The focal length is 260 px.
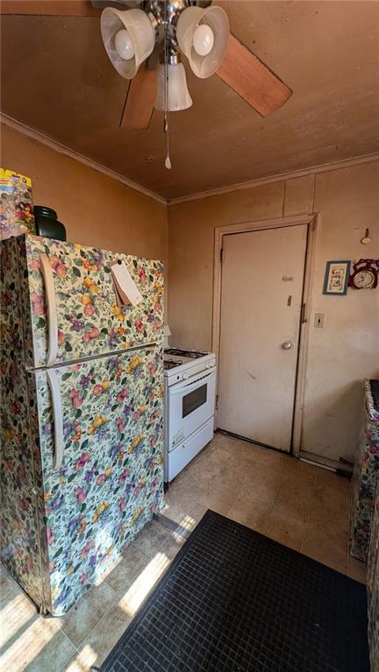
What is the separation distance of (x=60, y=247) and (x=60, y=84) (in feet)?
3.08

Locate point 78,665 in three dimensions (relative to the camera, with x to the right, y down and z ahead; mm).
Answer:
(-435, 1293, 1019)

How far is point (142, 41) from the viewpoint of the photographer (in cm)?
80

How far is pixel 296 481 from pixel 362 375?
3.21ft

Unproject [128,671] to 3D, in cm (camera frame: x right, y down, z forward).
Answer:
(-23, 129, 100)

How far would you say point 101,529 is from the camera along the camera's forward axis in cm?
130

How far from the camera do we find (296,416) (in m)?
2.30

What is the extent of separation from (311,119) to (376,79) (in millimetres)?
331

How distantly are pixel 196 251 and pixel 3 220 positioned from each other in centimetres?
190

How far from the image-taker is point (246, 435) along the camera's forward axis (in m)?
2.60

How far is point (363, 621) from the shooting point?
1.17 m

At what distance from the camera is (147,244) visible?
8.44 feet

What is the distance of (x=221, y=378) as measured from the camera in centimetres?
267

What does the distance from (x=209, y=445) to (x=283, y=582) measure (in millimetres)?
1242

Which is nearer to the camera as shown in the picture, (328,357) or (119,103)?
(119,103)

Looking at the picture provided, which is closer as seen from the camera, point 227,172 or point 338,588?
point 338,588

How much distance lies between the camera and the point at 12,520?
48.4 inches

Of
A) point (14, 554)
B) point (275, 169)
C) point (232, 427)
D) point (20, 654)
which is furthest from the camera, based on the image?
point (232, 427)

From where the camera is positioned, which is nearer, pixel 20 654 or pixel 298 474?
pixel 20 654

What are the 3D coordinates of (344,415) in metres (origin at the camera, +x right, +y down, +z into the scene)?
(1.25, 0.64, 2.10)

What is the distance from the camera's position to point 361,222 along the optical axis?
192 centimetres

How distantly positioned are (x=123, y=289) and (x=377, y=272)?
1.82m

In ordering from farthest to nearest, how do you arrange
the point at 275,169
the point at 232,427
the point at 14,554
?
the point at 232,427
the point at 275,169
the point at 14,554
